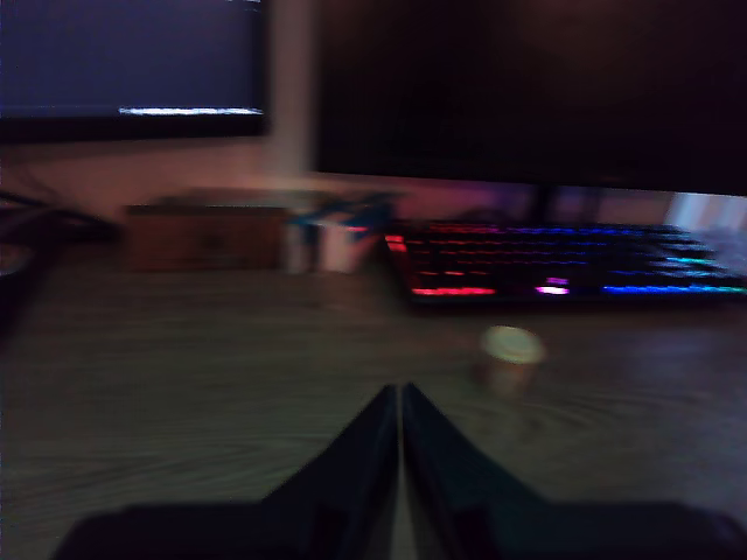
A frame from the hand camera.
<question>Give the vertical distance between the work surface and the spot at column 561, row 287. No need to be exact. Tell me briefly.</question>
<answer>It's 3 cm up.</answer>
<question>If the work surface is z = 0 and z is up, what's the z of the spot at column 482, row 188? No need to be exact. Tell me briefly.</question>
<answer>It's 6 cm up.</answer>
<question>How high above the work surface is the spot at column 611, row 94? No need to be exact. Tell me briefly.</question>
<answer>It's 19 cm up.</answer>
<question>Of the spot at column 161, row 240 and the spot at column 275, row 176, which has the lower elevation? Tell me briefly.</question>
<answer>It's the spot at column 161, row 240.</answer>
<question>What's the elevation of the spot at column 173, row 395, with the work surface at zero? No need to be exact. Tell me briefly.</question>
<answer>Its height is 0 cm.</answer>
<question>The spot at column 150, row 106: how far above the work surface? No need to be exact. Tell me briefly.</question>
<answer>Its height is 15 cm.</answer>
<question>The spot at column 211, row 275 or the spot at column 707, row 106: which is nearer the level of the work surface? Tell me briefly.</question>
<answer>The spot at column 211, row 275 is lower.</answer>
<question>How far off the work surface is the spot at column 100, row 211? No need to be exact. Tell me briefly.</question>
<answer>Its height is 2 cm.</answer>
